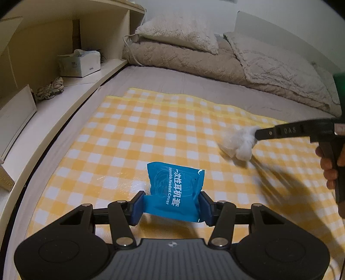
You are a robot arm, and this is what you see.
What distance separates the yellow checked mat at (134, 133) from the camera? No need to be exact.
It's roughly 11 inches from the lens.

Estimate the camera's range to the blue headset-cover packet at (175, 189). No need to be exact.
It's roughly 5 inches from the lens.

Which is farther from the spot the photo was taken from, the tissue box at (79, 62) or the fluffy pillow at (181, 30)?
It would be the fluffy pillow.

